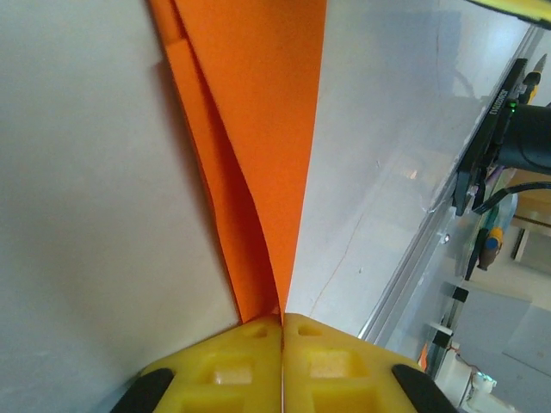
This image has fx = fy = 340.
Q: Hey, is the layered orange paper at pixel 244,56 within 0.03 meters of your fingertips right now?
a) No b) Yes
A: a
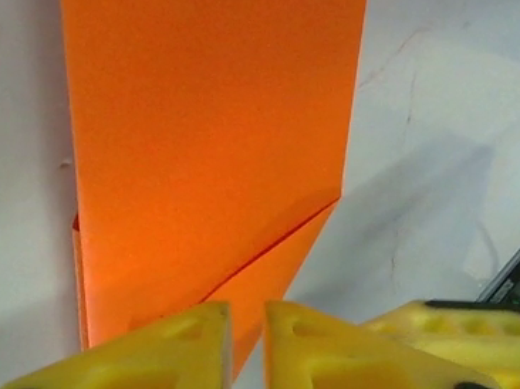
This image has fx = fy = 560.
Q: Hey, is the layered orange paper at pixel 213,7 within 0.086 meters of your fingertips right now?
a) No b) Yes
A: b
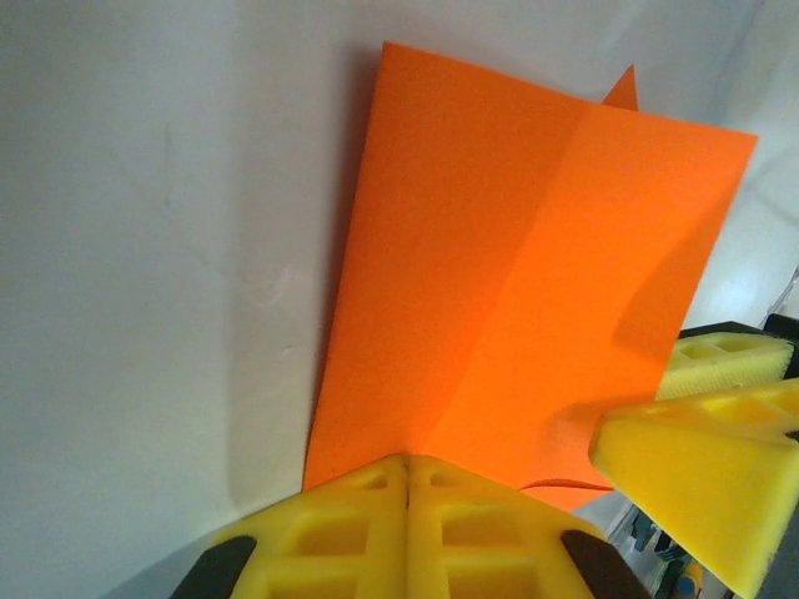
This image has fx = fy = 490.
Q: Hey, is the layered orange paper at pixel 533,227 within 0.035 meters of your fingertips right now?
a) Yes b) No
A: b
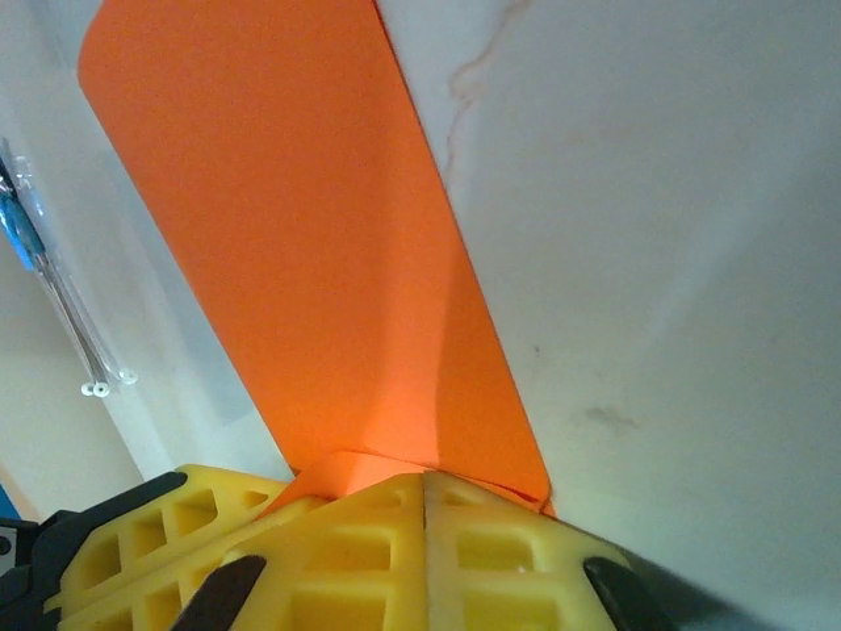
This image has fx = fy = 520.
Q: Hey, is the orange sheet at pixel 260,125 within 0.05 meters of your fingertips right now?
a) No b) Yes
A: a
